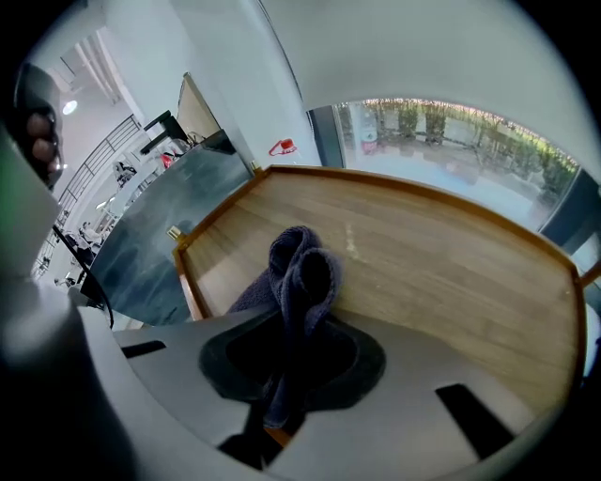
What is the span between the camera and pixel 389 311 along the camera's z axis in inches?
3.81

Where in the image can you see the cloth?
(300, 268)

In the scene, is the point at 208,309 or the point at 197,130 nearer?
the point at 208,309

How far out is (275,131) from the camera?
33.3cm

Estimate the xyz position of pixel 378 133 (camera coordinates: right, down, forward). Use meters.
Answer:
(0.324, -0.420, 0.461)

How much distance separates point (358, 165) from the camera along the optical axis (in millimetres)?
573

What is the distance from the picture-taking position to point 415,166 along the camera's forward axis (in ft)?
1.437

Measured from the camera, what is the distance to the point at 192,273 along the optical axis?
0.610 feet

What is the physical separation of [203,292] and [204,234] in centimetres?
12.9

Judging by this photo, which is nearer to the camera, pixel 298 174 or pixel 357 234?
pixel 357 234

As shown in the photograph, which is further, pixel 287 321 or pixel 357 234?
pixel 357 234

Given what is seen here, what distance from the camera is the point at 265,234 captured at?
19.5 cm

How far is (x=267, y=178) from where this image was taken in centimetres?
30.7

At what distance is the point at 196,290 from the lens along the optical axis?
6.42 inches

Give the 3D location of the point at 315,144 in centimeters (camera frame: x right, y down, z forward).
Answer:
(5.4, -32.6, 44.8)

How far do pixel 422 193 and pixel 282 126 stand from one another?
382mm

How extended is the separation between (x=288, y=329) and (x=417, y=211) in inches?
7.29

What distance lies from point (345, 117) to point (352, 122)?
0.161ft
